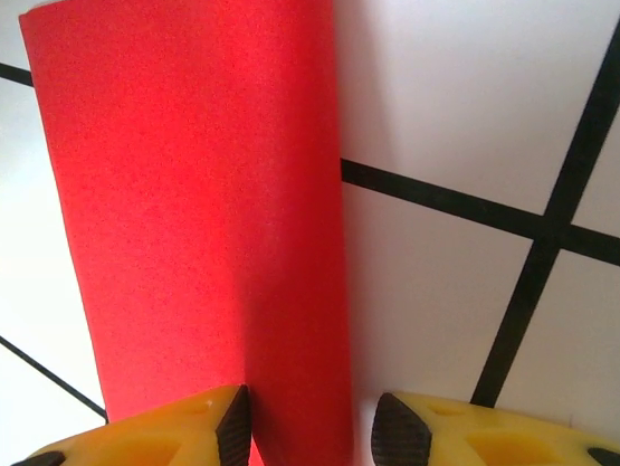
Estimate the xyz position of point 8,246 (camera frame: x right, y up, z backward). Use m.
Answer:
(-0.093, -0.004, -0.136)

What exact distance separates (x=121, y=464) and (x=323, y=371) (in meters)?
0.035

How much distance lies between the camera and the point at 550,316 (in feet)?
0.208

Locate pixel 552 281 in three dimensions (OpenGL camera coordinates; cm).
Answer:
(3.5, -0.7, -6.2)

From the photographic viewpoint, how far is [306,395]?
0.265 ft

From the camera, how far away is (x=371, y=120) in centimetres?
6.9

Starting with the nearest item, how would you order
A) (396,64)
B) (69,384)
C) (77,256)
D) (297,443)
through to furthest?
(396,64) < (297,443) < (77,256) < (69,384)

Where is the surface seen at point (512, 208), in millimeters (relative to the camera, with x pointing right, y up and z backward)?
(29, 3, -62)

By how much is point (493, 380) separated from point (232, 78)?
6.4 centimetres

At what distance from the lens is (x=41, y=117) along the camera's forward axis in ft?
0.358

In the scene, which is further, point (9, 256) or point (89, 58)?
point (9, 256)

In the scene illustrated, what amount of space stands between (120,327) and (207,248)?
0.046 metres

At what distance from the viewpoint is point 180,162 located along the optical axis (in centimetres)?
8.6

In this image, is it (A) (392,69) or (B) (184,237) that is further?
(B) (184,237)

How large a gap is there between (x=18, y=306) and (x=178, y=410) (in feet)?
0.323

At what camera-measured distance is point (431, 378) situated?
76mm

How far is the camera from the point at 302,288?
0.245 feet

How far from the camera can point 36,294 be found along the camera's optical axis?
13.5 centimetres

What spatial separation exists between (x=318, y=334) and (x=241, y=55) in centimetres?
4.7

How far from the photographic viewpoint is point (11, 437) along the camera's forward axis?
17.8 cm

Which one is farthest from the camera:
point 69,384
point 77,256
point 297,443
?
point 69,384
